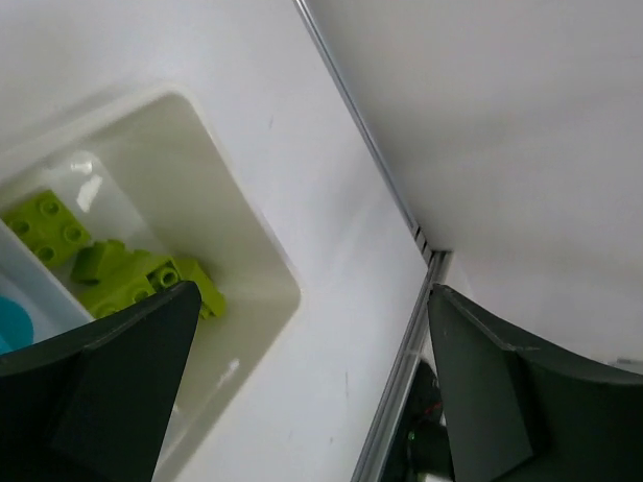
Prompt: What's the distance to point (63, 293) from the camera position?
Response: I'd estimate 6.5 in.

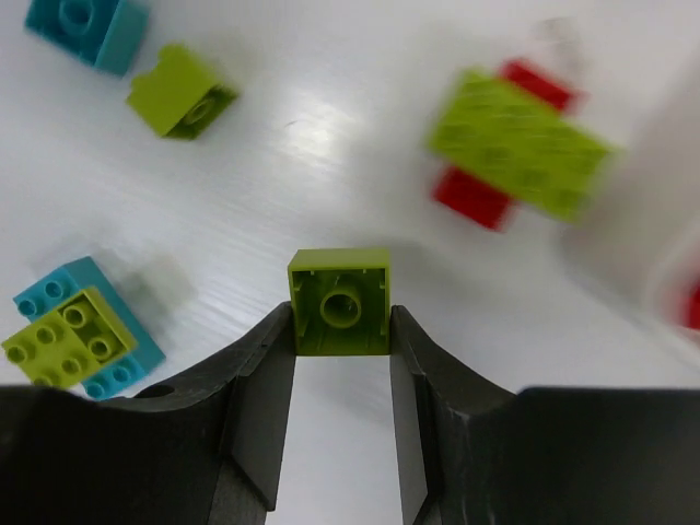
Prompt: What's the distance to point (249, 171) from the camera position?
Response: I'd estimate 7.6 in.

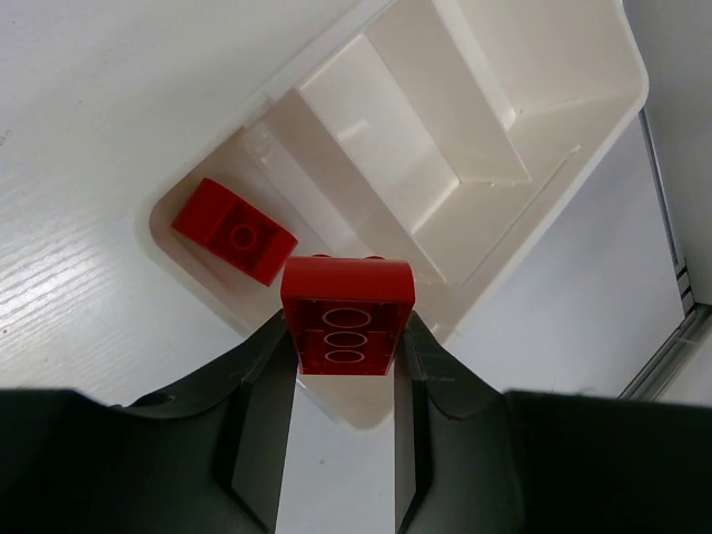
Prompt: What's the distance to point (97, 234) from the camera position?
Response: I'd estimate 8.5 in.

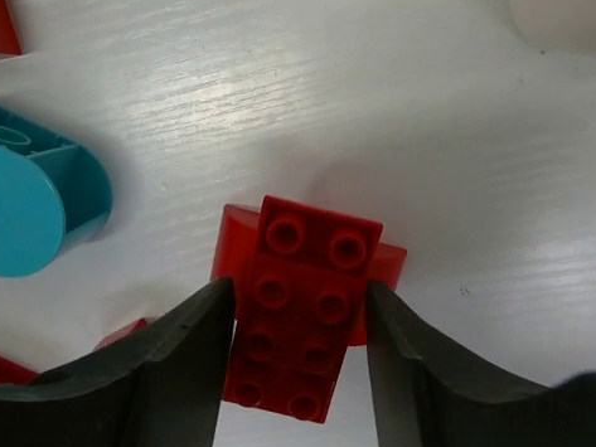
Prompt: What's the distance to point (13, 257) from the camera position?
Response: I'd estimate 5.7 in.

